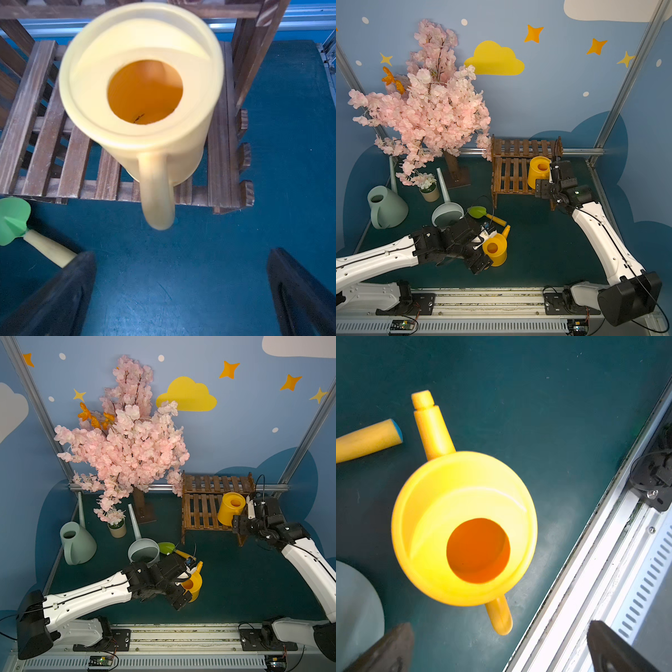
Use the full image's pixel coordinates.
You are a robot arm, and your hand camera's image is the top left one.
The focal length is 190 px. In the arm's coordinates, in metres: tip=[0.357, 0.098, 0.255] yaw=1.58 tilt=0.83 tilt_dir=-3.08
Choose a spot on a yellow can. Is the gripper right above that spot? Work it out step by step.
Yellow can: pixel (89, 96)
Where the gripper would land: (179, 246)
Gap right in the image ≈ -0.043 m
Gap up in the image ≈ 0.077 m
Image right, in the arm's axes = (cos(yaw), sin(yaw)) = (cos(1.58), sin(1.58)) = (-0.009, 1.000)
Image up, in the arm's axes = (-sin(yaw), cos(yaw)) = (-1.000, -0.009)
Move = gap right × image right + gap up × image up = -0.043 × (-0.009, 1.000) + 0.077 × (-1.000, -0.009) = (-0.077, -0.044) m
Target = tip + move = (0.357, 0.098) + (-0.077, -0.044) = (0.280, 0.054) m
Distance to move = √((-0.077)² + (-0.044)²) = 0.089 m
Lined up (within 0.02 m)? 0.089 ≥ 0.02, so no
